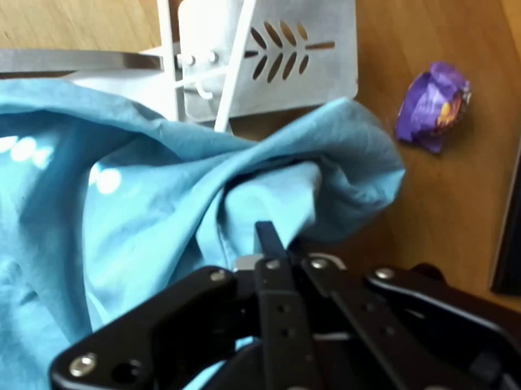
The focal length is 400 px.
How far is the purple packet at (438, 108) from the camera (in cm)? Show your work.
Real size: about 4.2 cm
Endpoints: (406, 93), (459, 119)
Apparent size = sqrt((459 - 406)^2 + (119 - 93)^2) = 59 px
Distance from the camera = focal length * real size / apparent size = 400 * 4.2 / 59 = 28.5 cm
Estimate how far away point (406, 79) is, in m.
0.32
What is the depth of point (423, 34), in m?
0.32
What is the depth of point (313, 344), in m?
0.09
